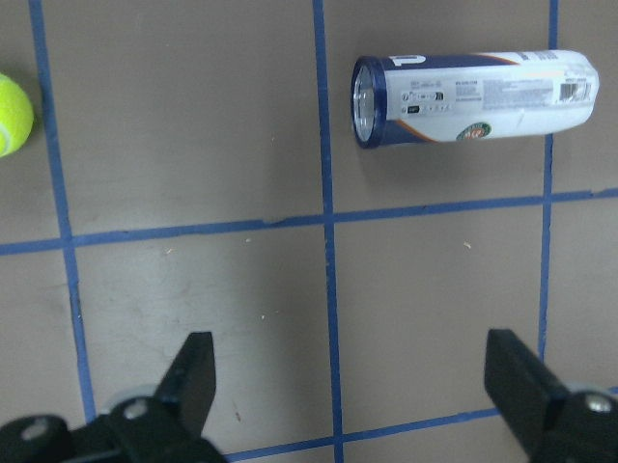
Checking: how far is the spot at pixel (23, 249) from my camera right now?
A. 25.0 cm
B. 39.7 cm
B.
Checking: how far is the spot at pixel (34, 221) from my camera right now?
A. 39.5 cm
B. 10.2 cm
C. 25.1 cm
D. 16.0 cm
A.
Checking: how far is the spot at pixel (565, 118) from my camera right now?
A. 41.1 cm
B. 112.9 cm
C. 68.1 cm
A.
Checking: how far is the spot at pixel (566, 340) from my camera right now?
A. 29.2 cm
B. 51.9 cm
B.
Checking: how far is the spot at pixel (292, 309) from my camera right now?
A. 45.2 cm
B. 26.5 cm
A.
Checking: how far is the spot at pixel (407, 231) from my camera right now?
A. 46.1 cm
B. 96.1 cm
A.
